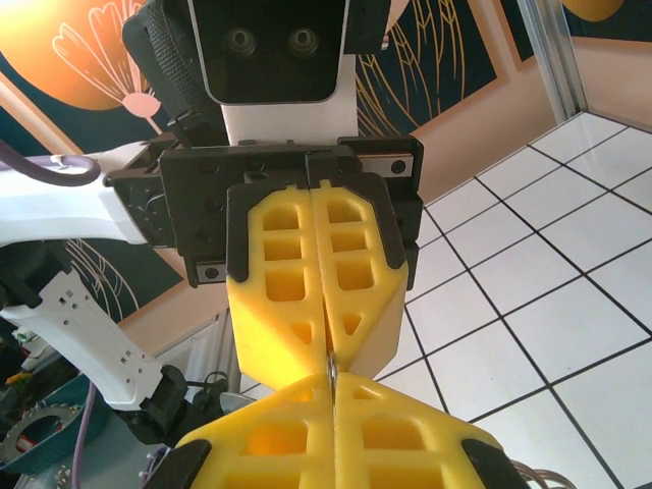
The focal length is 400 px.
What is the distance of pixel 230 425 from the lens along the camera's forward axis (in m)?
0.069

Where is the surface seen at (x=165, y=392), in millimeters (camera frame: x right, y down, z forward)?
(-217, 195, 542)

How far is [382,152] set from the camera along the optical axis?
164mm

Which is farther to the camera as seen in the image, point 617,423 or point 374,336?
point 617,423

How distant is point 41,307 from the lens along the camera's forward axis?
1.321 ft

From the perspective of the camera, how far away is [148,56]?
0.203 m

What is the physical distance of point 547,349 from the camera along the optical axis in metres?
0.406

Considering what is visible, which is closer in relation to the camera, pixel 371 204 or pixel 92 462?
pixel 371 204

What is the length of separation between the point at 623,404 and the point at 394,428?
36.9 cm

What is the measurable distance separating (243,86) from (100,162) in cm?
21.5

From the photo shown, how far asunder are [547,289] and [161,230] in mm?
414

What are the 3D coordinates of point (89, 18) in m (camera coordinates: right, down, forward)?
(-0.348, -0.338, 0.586)

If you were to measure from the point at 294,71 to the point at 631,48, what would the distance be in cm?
61.0

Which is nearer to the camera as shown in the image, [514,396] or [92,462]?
[514,396]

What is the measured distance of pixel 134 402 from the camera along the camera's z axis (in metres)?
0.498

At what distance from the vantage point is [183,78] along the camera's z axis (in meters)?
0.201

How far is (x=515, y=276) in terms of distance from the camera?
19.54 inches
